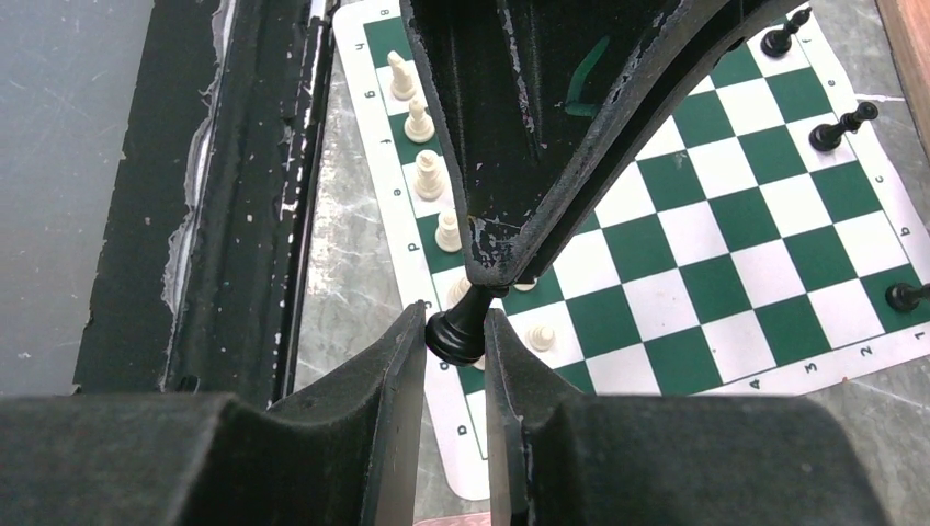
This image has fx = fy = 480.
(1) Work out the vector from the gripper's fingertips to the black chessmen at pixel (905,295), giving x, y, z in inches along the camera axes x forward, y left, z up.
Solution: 5.4, -10.6, -0.1
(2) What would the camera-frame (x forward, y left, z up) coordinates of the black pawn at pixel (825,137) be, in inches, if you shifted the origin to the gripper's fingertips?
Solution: 6.3, -9.3, 3.9
